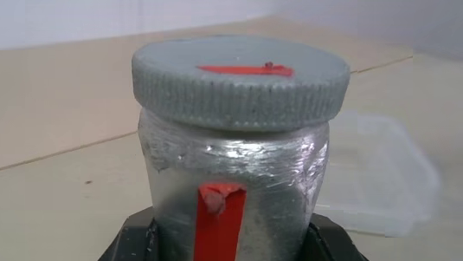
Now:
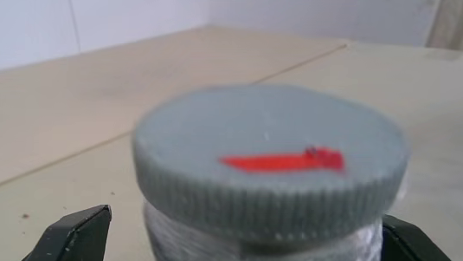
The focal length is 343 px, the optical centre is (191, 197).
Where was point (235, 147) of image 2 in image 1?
moved
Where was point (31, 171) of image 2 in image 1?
[92, 144]
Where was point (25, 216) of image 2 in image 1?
[88, 182]
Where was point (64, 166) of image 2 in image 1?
[121, 143]
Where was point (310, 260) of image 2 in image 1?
moved
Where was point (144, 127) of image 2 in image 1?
moved
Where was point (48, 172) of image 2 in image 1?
[107, 147]
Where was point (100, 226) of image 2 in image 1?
on the gripper
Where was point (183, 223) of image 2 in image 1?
moved
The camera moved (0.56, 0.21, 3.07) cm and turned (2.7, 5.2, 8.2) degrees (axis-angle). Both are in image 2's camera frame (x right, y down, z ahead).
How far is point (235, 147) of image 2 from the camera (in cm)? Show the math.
Same point in image 1: it moved, so can't triangulate
Estimated depth ≈ 6.1 cm
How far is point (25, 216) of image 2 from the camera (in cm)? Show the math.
Same point in image 1: (88, 182)
Lens distortion: small
Without the rotation = (88, 182) rotated by (-2.7, -5.2, -8.2) degrees = (53, 216)
Shift in x = 53 - 25 = 28 px
Pixels from centre = 53 - 191 = -138 px
Depth = (focal length · move right - pixels from centre · move ahead) / shift = (343 · 0.56 - (-138) · 3.07) / 28 = (192.08 - (-423.66)) / 28 = 615.74 / 28 = 22.0 cm
